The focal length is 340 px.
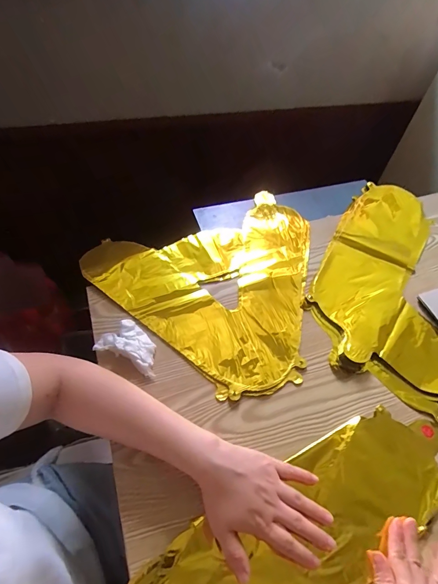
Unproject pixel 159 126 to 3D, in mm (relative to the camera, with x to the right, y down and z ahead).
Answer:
(-161, -450, 933)

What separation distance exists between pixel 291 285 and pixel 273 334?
0.099m

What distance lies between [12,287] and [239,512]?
981mm

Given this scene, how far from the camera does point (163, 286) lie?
1.769 feet

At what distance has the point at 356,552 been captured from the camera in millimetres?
367

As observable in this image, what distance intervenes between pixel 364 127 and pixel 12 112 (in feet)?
3.060

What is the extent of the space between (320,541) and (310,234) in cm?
46.7

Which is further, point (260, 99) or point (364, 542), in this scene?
point (260, 99)

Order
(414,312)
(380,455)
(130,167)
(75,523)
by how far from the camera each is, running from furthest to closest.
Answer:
1. (130,167)
2. (414,312)
3. (75,523)
4. (380,455)

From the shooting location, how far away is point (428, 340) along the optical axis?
1.698 feet

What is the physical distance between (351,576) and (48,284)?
102.8cm

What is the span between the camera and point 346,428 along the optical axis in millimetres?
434

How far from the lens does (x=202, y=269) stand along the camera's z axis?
56.3cm

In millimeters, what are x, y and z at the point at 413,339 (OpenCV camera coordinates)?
(293, 72, 514)

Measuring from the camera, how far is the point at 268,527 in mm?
358

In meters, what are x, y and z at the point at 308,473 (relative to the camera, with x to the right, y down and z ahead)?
(0.105, 0.212, 0.400)

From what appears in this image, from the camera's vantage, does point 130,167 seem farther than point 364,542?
Yes

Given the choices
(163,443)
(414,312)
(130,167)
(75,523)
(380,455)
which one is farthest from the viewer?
(130,167)

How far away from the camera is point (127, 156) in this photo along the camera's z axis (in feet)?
3.271

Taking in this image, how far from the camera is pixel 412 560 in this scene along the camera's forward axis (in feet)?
1.166

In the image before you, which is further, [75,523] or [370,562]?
[75,523]

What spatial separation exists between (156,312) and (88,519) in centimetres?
30.5

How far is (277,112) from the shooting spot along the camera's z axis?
1.007 metres
